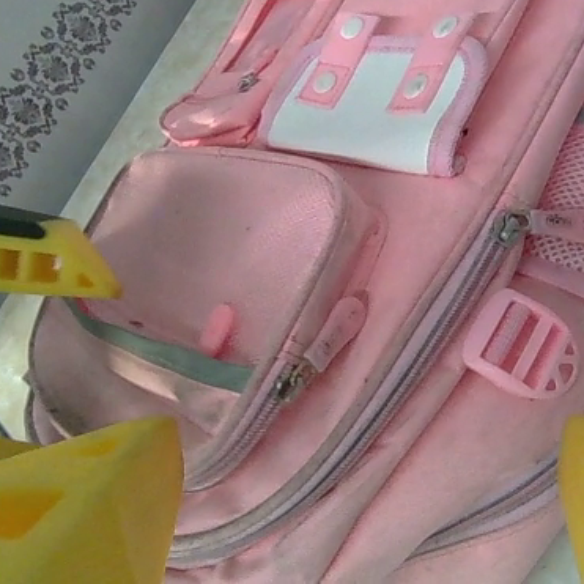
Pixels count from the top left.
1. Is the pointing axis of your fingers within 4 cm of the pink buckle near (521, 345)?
no
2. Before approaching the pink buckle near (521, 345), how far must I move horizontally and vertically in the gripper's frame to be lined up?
right: 0.056 m, then down: 0.068 m
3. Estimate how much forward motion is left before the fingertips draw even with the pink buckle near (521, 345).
0.112 m
